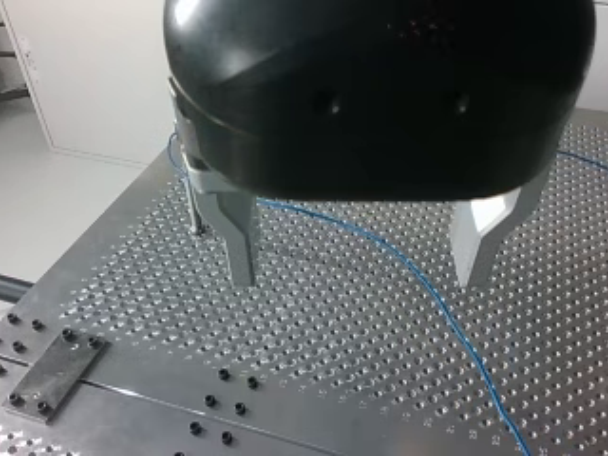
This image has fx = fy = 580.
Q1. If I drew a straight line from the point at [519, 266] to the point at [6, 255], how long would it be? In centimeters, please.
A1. 143.8 cm

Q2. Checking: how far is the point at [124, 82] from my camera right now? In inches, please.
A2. 70.5 in

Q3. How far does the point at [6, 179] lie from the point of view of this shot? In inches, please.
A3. 75.9 in

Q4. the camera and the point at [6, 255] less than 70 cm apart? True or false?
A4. false

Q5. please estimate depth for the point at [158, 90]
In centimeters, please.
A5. 176.4 cm

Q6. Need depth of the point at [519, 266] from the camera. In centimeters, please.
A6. 67.0 cm

